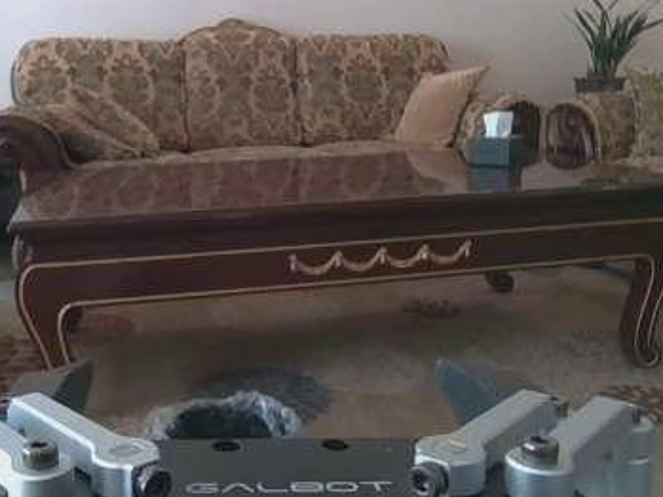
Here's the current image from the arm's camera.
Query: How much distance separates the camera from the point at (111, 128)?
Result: The camera is 111.8in from the point at (111, 128).
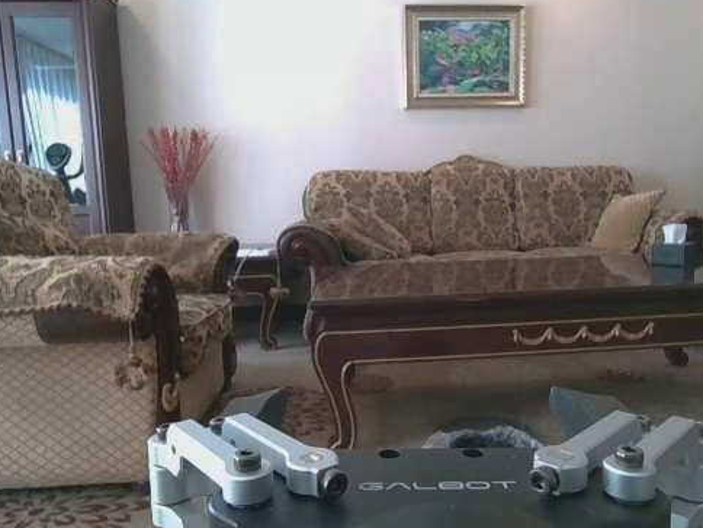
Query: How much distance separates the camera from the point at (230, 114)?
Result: The camera is 148.3in from the point at (230, 114).
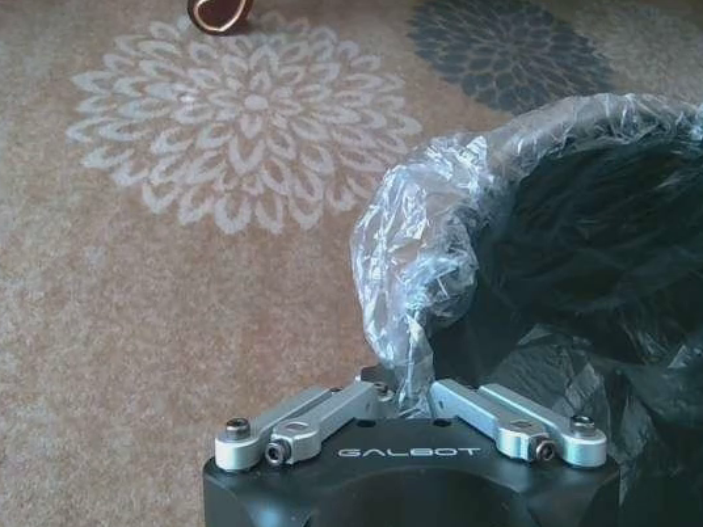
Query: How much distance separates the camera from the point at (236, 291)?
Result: The camera is 21.2in from the point at (236, 291).
